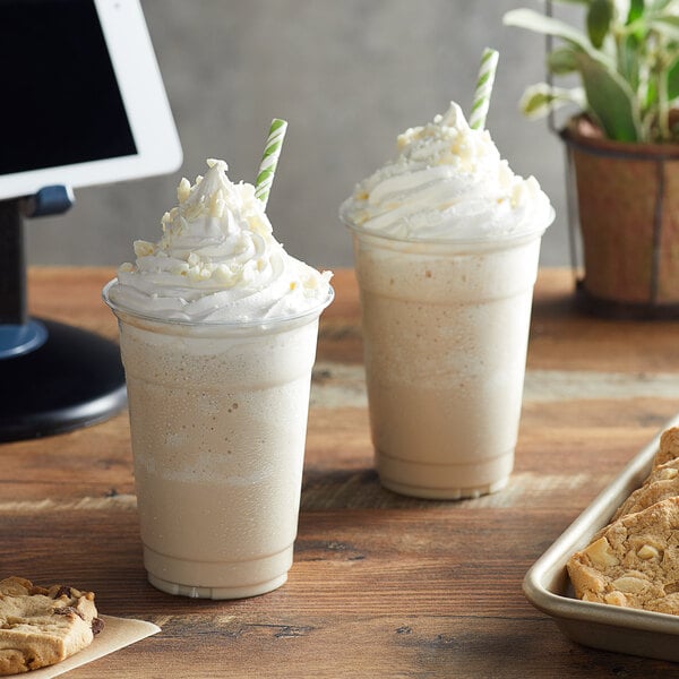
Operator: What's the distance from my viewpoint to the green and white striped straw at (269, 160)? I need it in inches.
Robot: About 33.3 inches
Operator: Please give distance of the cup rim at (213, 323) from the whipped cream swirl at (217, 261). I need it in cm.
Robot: About 3.0 centimetres
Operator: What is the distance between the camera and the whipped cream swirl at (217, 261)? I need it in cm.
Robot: About 82.3 centimetres
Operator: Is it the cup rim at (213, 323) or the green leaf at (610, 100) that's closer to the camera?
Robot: The cup rim
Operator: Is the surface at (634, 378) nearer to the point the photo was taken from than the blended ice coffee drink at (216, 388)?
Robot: No
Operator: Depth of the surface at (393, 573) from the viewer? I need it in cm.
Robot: About 88.2 centimetres
